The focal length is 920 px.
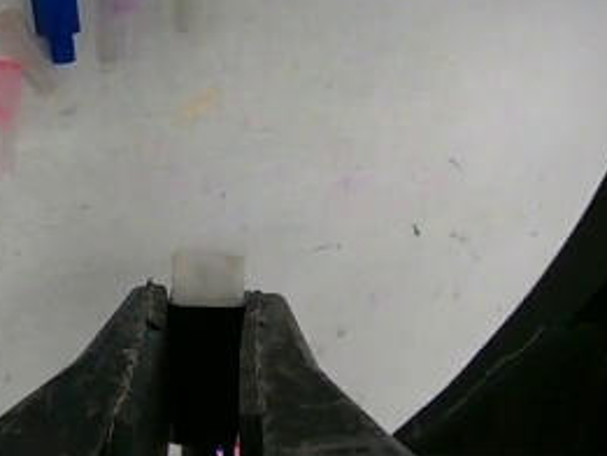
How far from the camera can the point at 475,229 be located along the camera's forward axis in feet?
1.817

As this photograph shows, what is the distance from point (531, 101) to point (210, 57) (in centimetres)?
25.6

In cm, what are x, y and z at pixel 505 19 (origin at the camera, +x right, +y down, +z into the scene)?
(11.5, -11.9, 52.7)

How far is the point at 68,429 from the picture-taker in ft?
0.284

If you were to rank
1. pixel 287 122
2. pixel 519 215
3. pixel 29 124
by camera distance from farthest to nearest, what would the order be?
pixel 519 215, pixel 287 122, pixel 29 124

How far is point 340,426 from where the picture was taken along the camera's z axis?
8.9cm

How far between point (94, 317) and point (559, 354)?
0.226 m

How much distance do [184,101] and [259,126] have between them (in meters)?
0.045

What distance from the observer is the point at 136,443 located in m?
0.093

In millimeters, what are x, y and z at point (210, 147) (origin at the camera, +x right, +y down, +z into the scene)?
(-41, -35, 394)

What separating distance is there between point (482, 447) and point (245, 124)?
23.9 centimetres

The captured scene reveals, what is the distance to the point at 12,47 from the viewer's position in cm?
31.5

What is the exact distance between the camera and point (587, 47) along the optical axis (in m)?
0.599

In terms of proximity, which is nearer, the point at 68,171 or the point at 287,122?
the point at 68,171

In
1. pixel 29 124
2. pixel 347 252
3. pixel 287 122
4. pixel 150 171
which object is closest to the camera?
pixel 29 124

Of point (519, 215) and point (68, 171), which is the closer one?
point (68, 171)

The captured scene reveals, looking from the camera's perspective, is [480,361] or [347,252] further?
[347,252]

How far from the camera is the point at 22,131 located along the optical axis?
32.7cm

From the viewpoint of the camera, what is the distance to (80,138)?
0.347 m

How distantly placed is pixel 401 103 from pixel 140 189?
0.542 ft

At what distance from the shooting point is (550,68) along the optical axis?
1.882ft

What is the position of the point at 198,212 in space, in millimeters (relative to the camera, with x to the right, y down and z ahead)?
(-46, -7, 398)

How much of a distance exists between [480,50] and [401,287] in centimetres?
14.0
